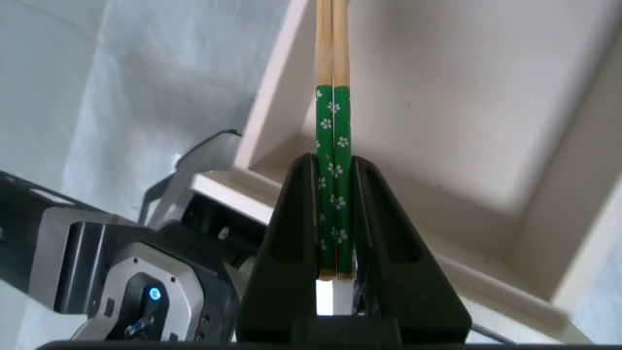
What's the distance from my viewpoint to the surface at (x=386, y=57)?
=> 455 millimetres
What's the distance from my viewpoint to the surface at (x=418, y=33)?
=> 439 millimetres
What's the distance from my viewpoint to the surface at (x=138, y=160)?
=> 1020 millimetres
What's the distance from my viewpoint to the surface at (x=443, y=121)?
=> 441 millimetres
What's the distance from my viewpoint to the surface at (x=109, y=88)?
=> 1036 millimetres
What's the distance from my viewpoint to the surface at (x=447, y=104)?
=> 438 millimetres
